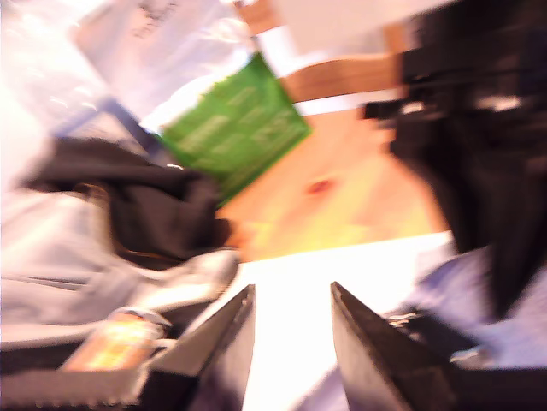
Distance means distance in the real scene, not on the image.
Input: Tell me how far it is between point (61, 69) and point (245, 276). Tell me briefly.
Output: The straight-line distance between point (61, 69) and point (245, 276) is 42.2 cm.
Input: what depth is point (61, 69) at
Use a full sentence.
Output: Relative to the camera, point (61, 69) sits at a depth of 55.7 cm.
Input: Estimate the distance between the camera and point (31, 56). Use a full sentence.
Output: Seen from the camera, point (31, 56) lies at a depth of 54.8 cm.
